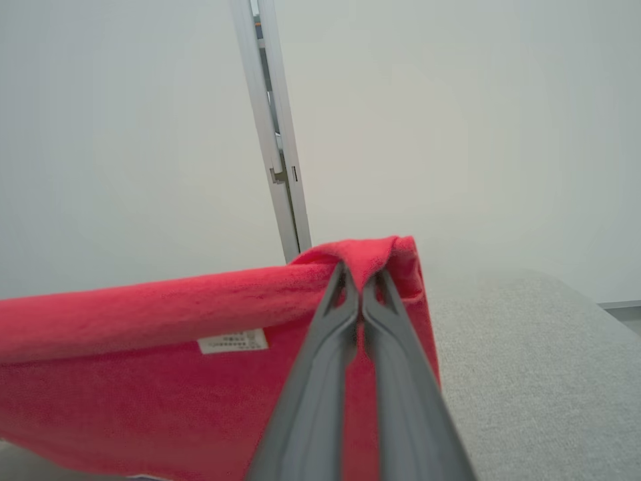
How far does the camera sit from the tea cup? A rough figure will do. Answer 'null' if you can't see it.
null
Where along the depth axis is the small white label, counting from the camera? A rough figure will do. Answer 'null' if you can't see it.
5 in.
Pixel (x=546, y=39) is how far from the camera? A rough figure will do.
24 in.
